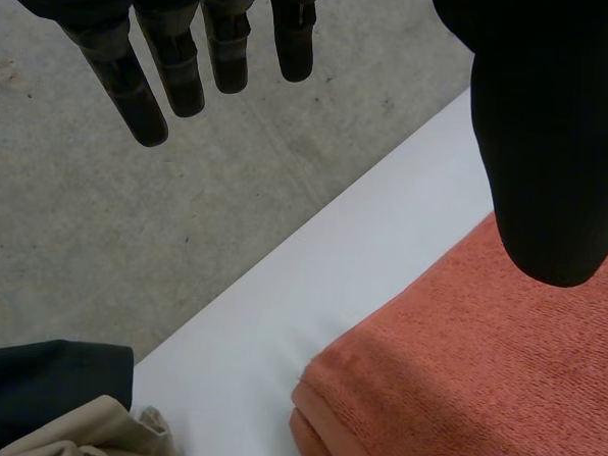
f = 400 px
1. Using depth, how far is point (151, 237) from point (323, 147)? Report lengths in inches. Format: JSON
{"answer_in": 12.3}
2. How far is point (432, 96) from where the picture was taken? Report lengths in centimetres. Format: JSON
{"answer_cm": 75.6}
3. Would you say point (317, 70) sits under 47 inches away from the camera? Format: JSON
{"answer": true}
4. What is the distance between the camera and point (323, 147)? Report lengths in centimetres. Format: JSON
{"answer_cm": 68.3}
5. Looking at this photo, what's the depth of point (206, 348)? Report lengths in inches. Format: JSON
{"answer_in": 20.3}
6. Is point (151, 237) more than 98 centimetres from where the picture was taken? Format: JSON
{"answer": false}
